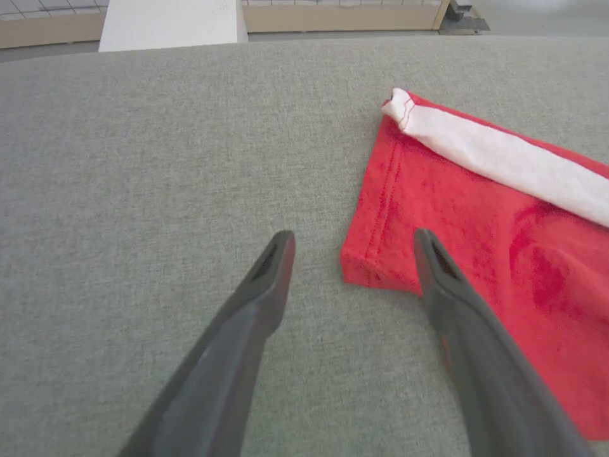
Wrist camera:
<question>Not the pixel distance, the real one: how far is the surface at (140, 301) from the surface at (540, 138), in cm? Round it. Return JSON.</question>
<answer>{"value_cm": 27}</answer>
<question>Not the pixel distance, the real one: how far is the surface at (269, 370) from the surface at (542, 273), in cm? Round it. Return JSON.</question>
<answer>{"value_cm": 16}</answer>
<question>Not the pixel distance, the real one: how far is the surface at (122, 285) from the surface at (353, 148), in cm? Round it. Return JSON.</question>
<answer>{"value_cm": 15}</answer>
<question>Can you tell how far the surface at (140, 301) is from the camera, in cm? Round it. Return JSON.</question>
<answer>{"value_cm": 16}</answer>
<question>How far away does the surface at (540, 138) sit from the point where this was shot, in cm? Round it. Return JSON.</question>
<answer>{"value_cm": 20}</answer>
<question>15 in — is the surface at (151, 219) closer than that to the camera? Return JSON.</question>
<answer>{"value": true}</answer>
